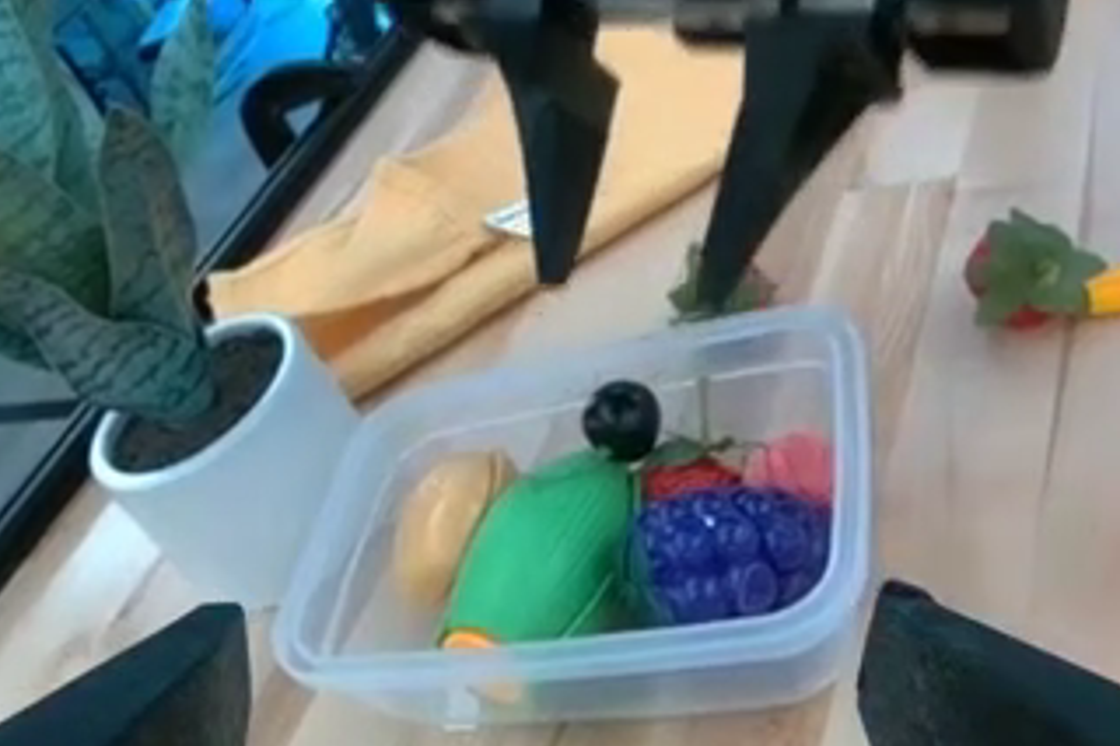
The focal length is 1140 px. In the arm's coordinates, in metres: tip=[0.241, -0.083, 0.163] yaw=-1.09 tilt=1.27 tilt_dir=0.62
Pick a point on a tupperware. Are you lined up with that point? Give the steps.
Tupperware: pixel (579, 523)
Spot straight below the gripper: below the picture
Gap right in the picture ~ -0.031 m
Gap up in the picture ~ 0.173 m
Picture right, in the arm's axes = (cos(yaw), sin(yaw)) = (cos(-1.09), sin(-1.09)) = (0.462, -0.887)
Picture up, in the arm's axes = (-sin(yaw), cos(yaw)) = (0.887, 0.462)
Move = gap right * picture right + gap up * picture up = -0.031 * (0.462, -0.887) + 0.173 * (0.887, 0.462) = (0.139, 0.107) m
Target = tip + move = (0.241, -0.083) + (0.139, 0.107) = (0.380, 0.024) m
Distance to move = sqrt(0.139**2 + 0.107**2) = 0.175 m
Lined up (within 0.02 m)? 0.175 >= 0.02, so no
